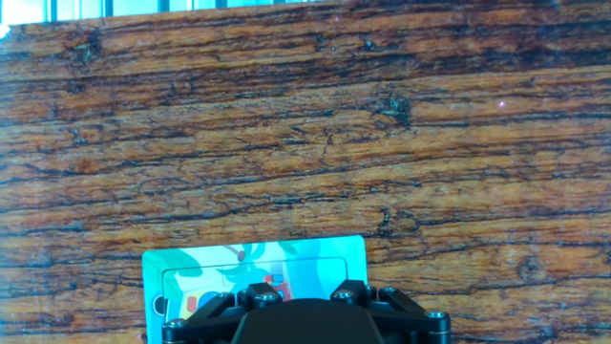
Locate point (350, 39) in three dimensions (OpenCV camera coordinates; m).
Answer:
(0.028, -0.094, 0.294)

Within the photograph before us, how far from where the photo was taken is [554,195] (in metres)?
0.286

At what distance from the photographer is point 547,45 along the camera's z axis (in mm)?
288

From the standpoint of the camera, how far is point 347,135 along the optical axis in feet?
0.962

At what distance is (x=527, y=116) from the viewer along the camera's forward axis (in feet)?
0.945

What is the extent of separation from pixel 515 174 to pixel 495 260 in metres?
0.058

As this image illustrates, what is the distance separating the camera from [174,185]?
0.977 feet

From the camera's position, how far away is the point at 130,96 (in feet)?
0.985

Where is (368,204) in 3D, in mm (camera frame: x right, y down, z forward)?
(40, 18, 292)

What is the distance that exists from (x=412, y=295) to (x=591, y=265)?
0.389ft

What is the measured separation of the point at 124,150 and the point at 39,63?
8.7 cm

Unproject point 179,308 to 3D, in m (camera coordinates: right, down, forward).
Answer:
(-0.088, 0.088, 0.292)

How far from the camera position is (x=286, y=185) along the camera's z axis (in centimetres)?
29.4

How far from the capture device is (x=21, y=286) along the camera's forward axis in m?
0.301

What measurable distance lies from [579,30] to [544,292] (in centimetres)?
17.6

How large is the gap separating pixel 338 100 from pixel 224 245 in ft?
0.412

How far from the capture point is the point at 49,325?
300 mm

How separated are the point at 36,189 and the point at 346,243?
21.8 cm
